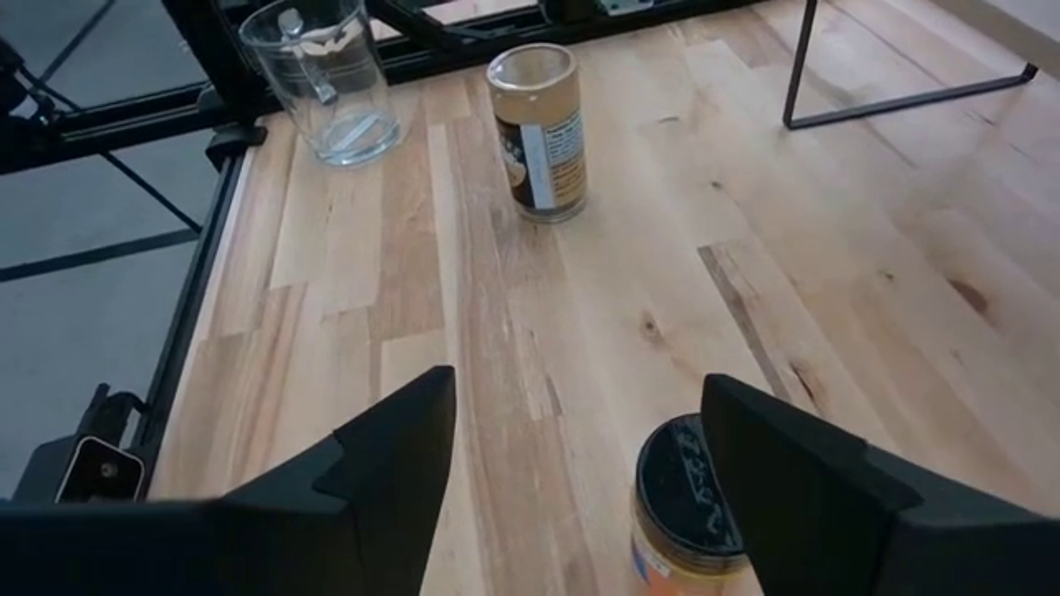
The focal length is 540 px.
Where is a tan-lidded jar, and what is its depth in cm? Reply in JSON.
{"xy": [532, 75], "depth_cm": 34.6}
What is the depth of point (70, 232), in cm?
188.0
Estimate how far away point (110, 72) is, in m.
2.636
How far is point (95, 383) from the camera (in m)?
1.415
